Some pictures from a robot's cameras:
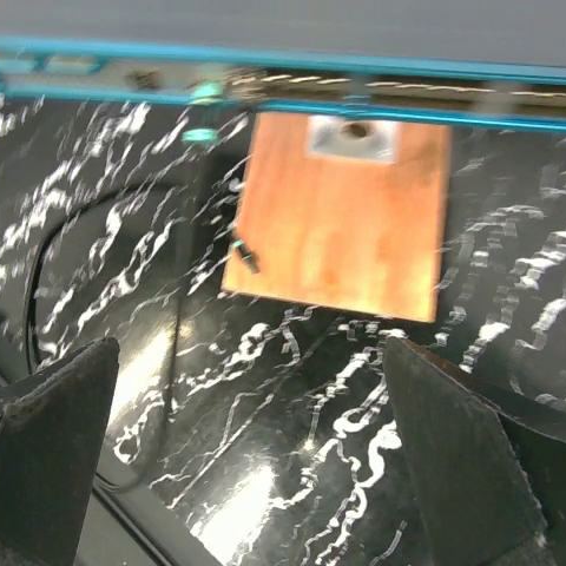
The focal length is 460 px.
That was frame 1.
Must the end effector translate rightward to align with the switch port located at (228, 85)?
No
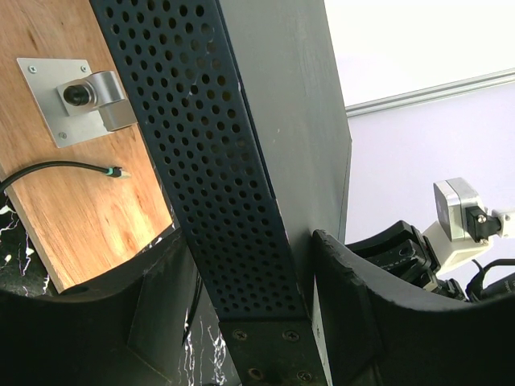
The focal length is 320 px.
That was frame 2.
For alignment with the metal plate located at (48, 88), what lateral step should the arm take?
Left 24.2 cm
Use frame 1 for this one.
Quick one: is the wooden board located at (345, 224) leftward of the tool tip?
No
